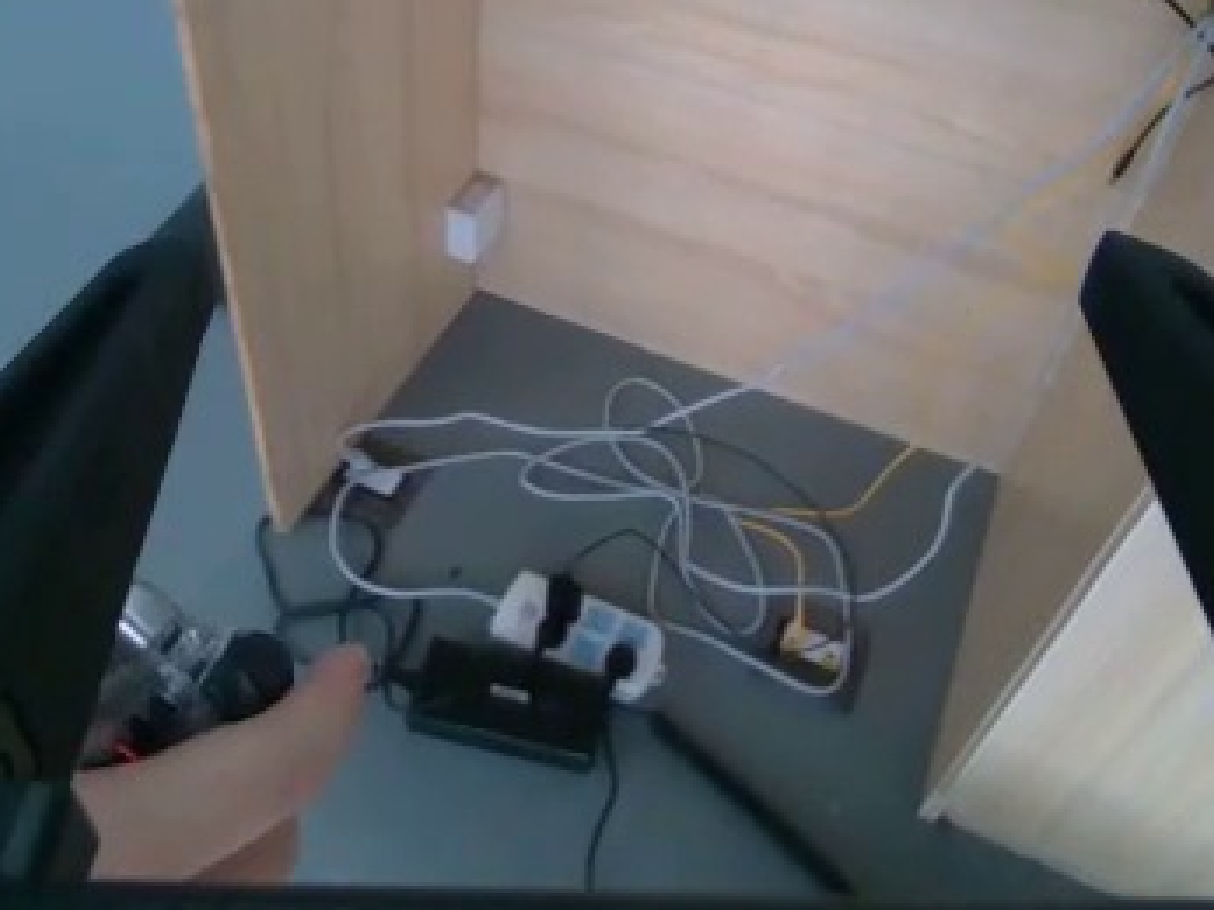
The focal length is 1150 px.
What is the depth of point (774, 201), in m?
1.234
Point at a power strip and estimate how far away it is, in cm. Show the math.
Location: (582, 621)
Endpoints: (502, 595), (666, 675)
Apparent span = sqrt((666 - 502)**2 + (675 - 595)**2) = 182 px
True span ~ 18.1 cm
Distance from the camera = focal length * true span / apparent span = 1150 * 18.1 / 182 = 114.4 cm
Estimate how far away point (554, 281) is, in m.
1.438
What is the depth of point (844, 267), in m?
1.252
